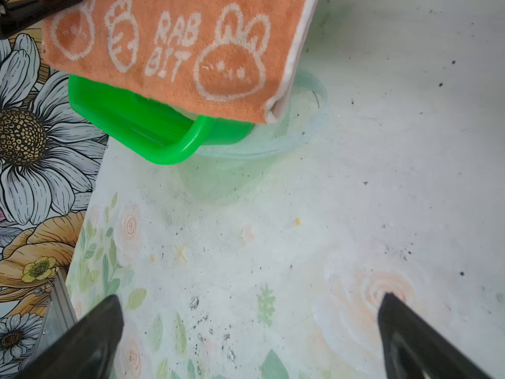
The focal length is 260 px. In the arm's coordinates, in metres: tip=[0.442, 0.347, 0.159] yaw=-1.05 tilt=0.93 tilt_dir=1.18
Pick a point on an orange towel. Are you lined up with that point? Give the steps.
Orange towel: at (185, 28)
Where the gripper would land, going straight down: (364, 262)
Gap right in the image ≈ -0.086 m
Gap up in the image ≈ 0.169 m
Image right, in the arm's axes = (cos(yaw), sin(yaw)) = (cos(-1.05), sin(-1.05)) = (0.498, -0.867)
Image up, in the arm's axes = (-sin(yaw), cos(yaw)) = (0.867, 0.498)
Move = gap right × image right + gap up × image up = -0.086 × (0.498, -0.867) + 0.169 × (0.867, 0.498) = (0.104, 0.159) m
Goal = tip + move = (0.442, 0.347) + (0.104, 0.159) = (0.546, 0.506) m
Distance to move = √(0.104² + 0.159²) = 0.190 m
Lined up (within 0.02 m)? 0.190 ≥ 0.02, so no
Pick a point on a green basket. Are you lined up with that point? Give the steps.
Green basket: at (134, 128)
Where the gripper would land, going straight down: (364, 262)
Gap right in the image ≈ -0.208 m
Gap up in the image ≈ 0.125 m
Image right, in the arm's axes = (cos(yaw), sin(yaw)) = (cos(-1.05), sin(-1.05)) = (0.498, -0.867)
Image up, in the arm's axes = (-sin(yaw), cos(yaw)) = (0.867, 0.498)
Move = gap right × image right + gap up × image up = -0.208 × (0.498, -0.867) + 0.125 × (0.867, 0.498) = (0.005, 0.243) m
Goal = tip + move = (0.442, 0.347) + (0.005, 0.243) = (0.447, 0.590) m
Distance to move = √(0.005² + 0.243²) = 0.243 m
Lined up (within 0.02 m)? 0.243 ≥ 0.02, so no
